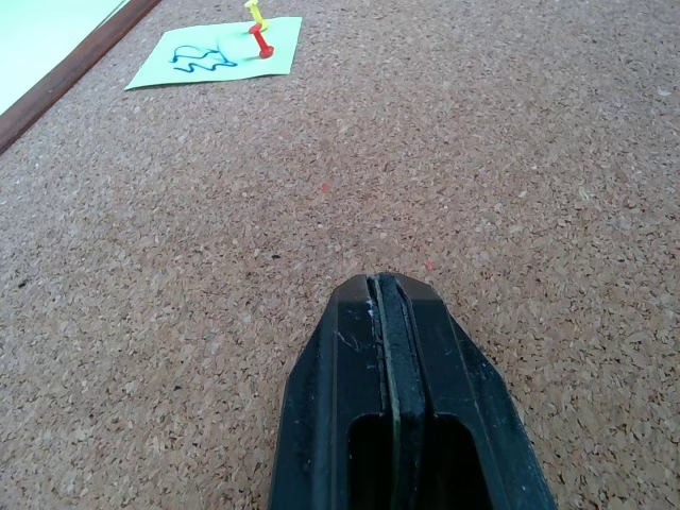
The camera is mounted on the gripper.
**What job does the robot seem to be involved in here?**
Possibly handling pushpins on a corkboard

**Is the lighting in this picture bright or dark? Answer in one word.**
Bright

**What's the length of the vector from the red pin at (x=260, y=44) to the spot at pixel (x=546, y=287)?**
~158mm

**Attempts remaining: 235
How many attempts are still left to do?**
There are 235 attempts left.

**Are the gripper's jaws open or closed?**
Closed together

**I need the depth offset of the spot at pixel (x=577, y=72) relative to the spot at pixel (x=546, y=287), please.**
~50mm

